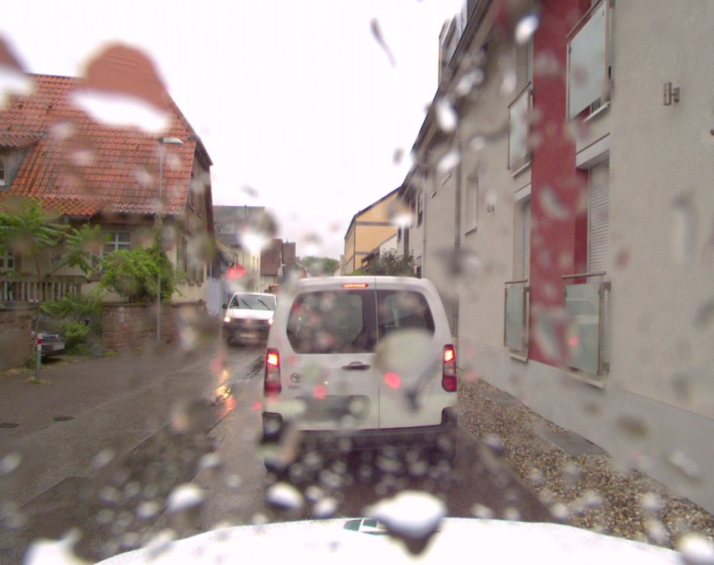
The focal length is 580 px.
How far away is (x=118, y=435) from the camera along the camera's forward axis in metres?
6.94

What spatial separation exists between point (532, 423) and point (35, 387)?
8291 mm

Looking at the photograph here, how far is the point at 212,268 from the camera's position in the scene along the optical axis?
1313 inches

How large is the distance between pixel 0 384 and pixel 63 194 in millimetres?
10844

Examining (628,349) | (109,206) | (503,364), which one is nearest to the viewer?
(628,349)

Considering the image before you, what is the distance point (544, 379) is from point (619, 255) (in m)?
2.56

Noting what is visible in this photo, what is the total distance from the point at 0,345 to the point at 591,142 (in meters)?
11.1

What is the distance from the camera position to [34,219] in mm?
12839

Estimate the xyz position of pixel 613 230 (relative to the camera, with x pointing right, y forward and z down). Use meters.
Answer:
(2.59, 5.75, -0.51)

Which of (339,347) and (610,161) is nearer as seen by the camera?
(339,347)

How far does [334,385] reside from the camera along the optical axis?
5.03m

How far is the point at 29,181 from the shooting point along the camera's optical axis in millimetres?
19797

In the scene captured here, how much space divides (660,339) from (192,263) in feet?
71.1

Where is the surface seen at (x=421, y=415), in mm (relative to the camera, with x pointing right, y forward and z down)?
(580, 5070, 1156)

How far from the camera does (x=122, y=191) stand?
1990 cm

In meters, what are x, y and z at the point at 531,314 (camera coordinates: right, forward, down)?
(2.54, 8.30, 0.47)

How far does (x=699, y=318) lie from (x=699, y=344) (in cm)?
19

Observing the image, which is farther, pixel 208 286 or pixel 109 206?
pixel 208 286

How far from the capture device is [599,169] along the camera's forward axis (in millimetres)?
6540

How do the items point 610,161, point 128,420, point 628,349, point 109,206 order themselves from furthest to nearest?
point 109,206 > point 128,420 > point 610,161 > point 628,349

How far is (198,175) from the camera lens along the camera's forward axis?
24733 millimetres

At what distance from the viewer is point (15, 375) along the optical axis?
11290 millimetres

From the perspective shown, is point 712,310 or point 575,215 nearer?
point 712,310
